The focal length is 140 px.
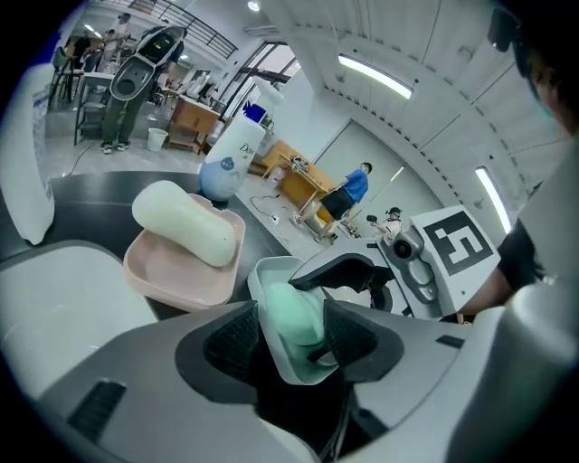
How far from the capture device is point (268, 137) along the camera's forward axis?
332.8cm

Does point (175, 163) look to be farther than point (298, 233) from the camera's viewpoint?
No

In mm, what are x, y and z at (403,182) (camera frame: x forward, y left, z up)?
(2616, -2632, 1237)

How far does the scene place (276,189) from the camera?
3.127 meters

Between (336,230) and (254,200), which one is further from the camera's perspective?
(336,230)

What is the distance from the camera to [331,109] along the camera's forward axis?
2.714 metres

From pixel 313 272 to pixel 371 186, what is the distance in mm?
3606

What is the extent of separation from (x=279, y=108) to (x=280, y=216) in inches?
135.95

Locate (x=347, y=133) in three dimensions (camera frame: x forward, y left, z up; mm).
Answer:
(2842, -1394, 2537)

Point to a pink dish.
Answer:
(172, 270)

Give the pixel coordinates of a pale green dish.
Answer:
(270, 272)

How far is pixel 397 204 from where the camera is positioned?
2801 mm

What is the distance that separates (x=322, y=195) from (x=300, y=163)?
88.9 centimetres

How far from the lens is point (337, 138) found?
2.974 m

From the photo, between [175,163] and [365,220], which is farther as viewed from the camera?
[365,220]

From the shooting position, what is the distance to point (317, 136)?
3053 mm

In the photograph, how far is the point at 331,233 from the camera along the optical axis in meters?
2.921

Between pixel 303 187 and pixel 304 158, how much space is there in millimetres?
773

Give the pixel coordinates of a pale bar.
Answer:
[185,223]

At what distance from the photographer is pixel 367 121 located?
2.471 meters
